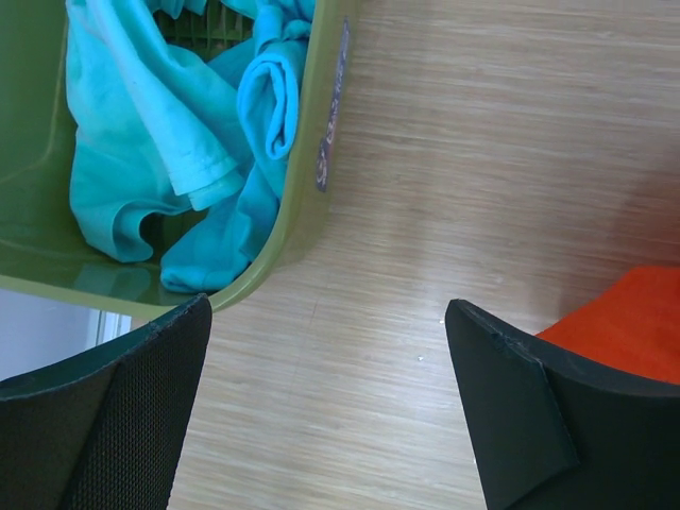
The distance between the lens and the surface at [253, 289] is 0.221 m.
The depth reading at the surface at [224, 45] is 0.367 m.
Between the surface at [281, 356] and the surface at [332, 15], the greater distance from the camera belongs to the surface at [281, 356].
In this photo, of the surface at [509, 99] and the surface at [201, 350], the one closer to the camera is the surface at [201, 350].
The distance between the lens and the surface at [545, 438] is 0.083 m.
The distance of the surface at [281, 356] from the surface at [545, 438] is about 0.325 m.
